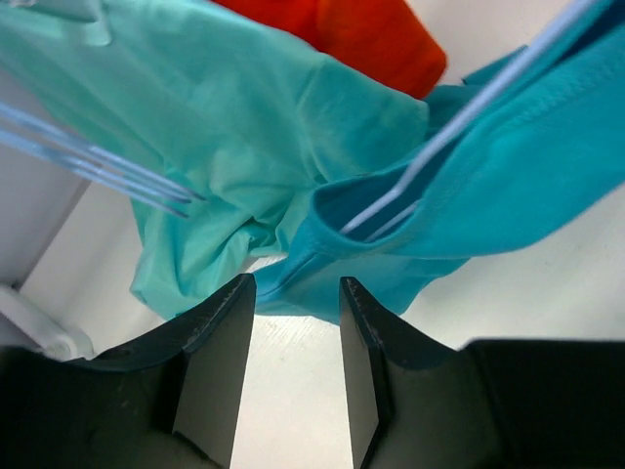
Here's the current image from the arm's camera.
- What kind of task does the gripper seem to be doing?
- Handling clothes or fabric
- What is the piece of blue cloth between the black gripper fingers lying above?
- A pale, whitish surface
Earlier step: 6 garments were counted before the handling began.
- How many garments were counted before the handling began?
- 6 garments
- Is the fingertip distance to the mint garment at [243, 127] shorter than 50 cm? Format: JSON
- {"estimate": true}
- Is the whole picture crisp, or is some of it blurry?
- Some of it is blurry, including the cloth and the metal rods near the top.
